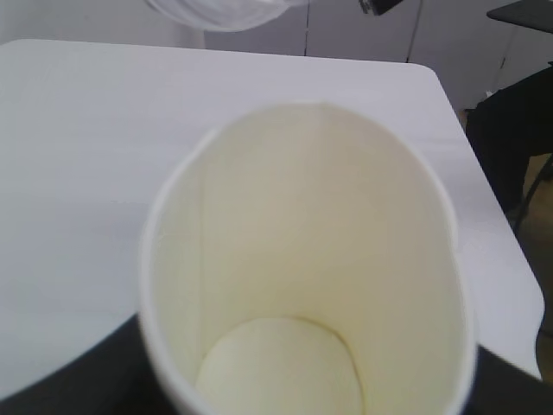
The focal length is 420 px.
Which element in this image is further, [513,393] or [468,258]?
[468,258]

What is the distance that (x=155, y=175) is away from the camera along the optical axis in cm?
36.0

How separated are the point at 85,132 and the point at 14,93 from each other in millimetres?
125

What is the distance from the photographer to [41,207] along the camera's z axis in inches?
12.79

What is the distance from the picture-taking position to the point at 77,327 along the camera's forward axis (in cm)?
24.7

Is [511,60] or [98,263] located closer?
[98,263]

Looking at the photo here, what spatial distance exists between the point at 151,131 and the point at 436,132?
284mm

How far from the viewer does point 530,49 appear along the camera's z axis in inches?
56.65

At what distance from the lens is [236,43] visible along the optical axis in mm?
1399

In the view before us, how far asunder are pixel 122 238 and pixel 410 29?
4.370ft

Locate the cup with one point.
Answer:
[294,285]

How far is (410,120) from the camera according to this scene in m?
0.450

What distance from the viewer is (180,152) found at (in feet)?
1.275

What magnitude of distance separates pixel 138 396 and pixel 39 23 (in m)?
0.703

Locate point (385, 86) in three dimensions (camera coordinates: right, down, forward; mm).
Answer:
(131, -129, 513)

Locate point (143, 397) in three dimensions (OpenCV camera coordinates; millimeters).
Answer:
(-22, 34, 71)

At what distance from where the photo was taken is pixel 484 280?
0.285 meters

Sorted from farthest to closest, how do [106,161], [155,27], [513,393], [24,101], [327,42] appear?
[327,42] → [155,27] → [24,101] → [106,161] → [513,393]
